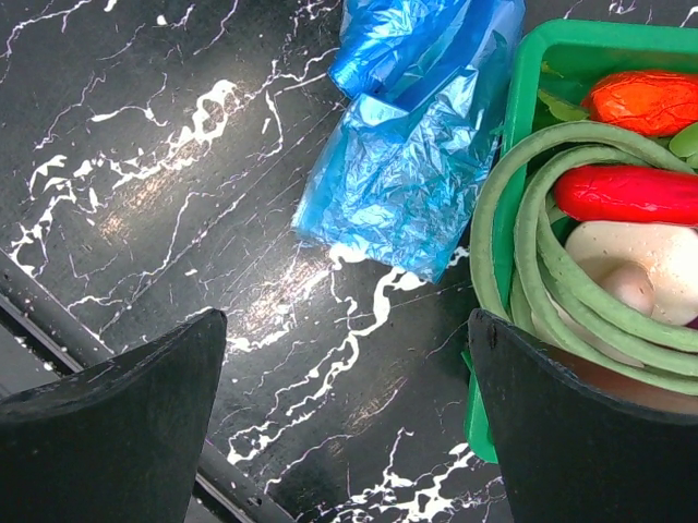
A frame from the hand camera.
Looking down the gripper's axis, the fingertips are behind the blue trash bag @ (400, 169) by 144 mm.
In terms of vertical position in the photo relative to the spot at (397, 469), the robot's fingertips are further up.
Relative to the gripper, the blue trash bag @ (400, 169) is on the right.
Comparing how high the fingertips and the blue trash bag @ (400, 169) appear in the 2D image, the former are lower.
